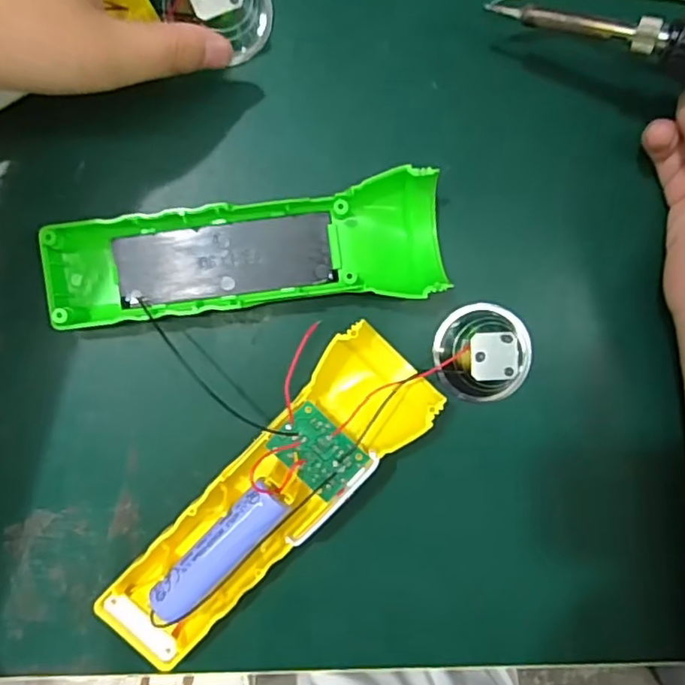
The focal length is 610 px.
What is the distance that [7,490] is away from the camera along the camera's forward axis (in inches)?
10.29

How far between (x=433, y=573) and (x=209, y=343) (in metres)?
0.144

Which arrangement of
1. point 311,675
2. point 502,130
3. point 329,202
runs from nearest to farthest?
point 329,202 → point 502,130 → point 311,675

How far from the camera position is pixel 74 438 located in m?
0.261

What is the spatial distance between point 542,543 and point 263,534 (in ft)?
0.425

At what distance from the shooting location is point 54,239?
24.1 cm

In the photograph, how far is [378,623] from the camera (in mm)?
271

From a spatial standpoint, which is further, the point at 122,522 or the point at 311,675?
the point at 311,675

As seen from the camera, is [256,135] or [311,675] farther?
[311,675]

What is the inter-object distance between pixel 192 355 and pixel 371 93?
0.141m

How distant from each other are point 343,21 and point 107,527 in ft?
0.804

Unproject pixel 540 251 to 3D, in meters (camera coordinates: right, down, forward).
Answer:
(0.091, -0.042, 0.278)

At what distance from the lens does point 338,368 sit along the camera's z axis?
26.1cm

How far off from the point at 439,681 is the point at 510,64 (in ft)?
1.086

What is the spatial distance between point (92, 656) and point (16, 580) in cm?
4.7

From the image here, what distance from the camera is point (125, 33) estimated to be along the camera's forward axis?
7.99 inches

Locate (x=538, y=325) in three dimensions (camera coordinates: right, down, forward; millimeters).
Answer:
(89, -8, 275)

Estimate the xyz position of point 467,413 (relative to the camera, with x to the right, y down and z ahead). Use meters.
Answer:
(0.057, 0.032, 0.274)

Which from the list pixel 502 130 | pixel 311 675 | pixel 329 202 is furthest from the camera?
pixel 311 675

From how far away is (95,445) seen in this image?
26.2cm

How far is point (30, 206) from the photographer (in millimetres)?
255

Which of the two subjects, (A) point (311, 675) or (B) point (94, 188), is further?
(A) point (311, 675)

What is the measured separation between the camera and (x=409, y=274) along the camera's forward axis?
263mm
